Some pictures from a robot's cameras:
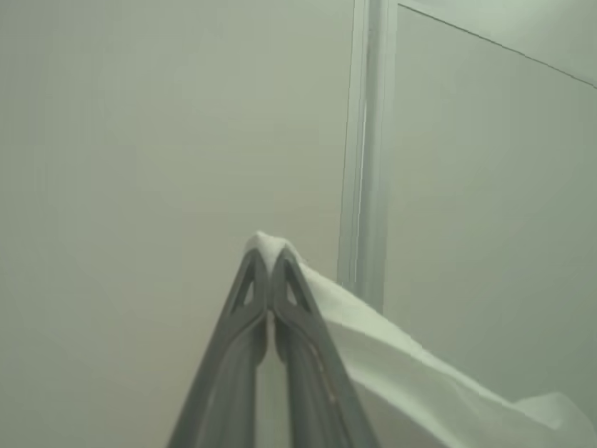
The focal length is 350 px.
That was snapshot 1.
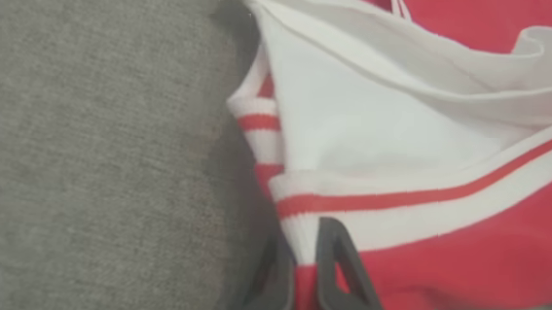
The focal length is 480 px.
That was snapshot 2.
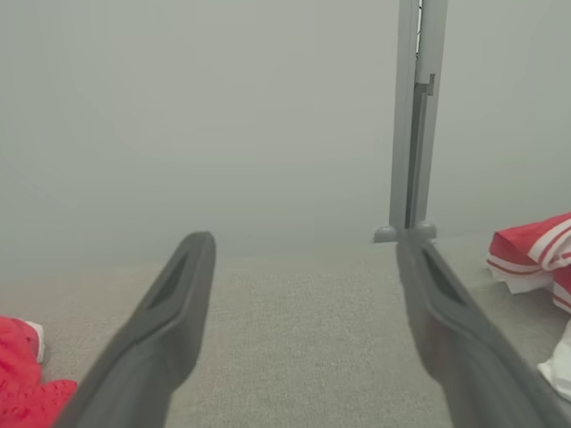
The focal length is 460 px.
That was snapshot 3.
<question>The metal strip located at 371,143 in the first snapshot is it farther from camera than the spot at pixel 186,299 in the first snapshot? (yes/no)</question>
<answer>yes</answer>
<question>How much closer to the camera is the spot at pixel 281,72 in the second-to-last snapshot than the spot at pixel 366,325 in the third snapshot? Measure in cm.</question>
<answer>20.7 centimetres</answer>
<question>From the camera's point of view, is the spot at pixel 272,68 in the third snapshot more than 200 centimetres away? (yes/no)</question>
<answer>no</answer>
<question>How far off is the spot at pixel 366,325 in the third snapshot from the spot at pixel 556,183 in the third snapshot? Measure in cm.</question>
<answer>62.4 centimetres</answer>
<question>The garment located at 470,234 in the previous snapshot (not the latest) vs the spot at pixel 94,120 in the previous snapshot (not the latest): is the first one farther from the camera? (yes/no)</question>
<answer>yes</answer>
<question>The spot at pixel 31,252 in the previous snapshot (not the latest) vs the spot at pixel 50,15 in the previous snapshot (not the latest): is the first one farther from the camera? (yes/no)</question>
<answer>no</answer>
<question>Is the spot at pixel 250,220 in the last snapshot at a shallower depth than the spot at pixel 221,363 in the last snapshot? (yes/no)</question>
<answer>no</answer>
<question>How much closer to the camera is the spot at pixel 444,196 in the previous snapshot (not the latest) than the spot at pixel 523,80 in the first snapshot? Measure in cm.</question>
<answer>50.3 centimetres</answer>
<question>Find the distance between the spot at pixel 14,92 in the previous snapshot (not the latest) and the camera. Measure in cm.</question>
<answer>11.7 centimetres</answer>
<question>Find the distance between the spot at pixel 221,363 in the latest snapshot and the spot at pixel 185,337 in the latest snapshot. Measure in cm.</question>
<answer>24.9 centimetres</answer>
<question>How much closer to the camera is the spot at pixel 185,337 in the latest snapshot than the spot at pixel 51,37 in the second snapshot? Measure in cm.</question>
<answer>4.7 centimetres</answer>
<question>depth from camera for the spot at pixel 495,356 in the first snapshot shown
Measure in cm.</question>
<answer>53.8 centimetres</answer>
